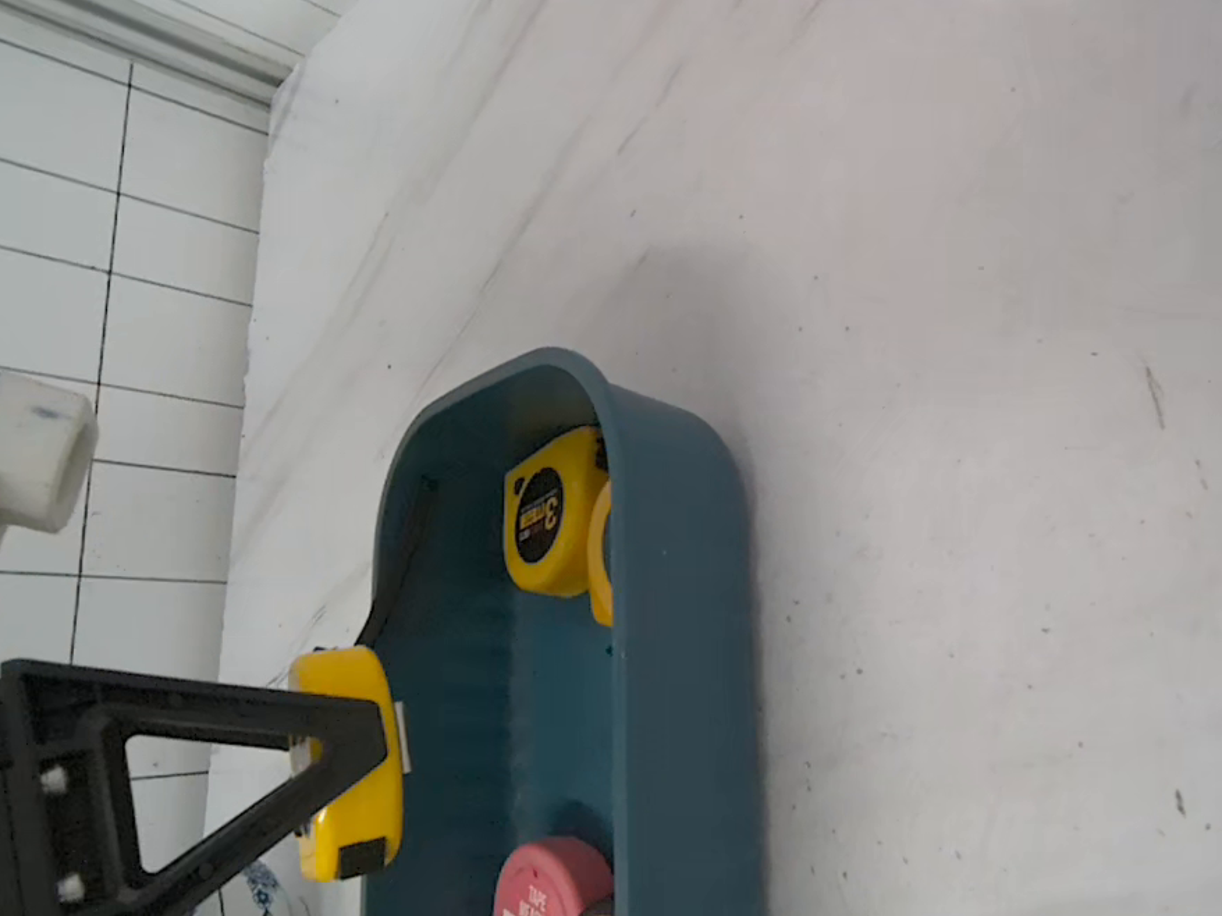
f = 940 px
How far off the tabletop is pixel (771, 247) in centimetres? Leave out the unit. 0.0
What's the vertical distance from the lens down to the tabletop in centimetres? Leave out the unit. 22.1
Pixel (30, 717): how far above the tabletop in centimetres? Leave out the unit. 19.1
